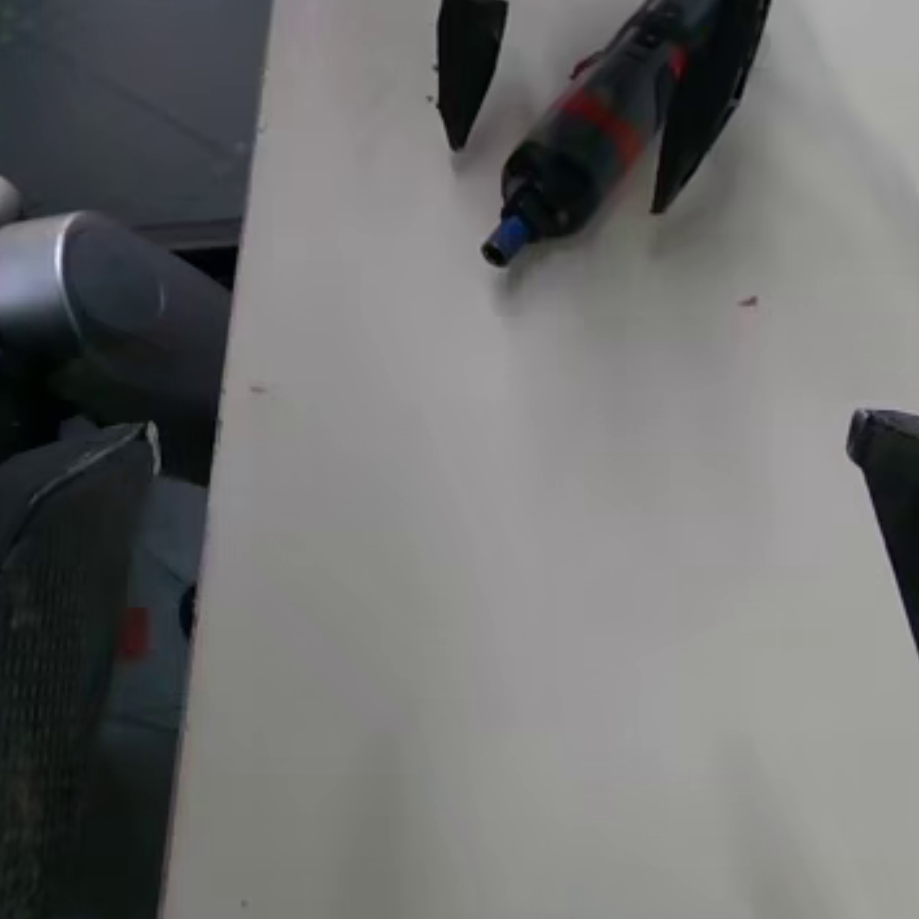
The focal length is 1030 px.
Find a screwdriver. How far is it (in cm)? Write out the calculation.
Position in the image: (582, 149)
Endpoints: (564, 92), (640, 151)
Apparent size = √((640 - 564)² + (151 - 92)²) = 96 px
Physical size ≈ 3.0 cm
Depth = focal length × physical size / apparent size = 1030 × 3.0 / 96 = 32.2 cm
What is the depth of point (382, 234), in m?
0.33
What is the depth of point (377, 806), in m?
0.23
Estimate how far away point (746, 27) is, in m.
0.27
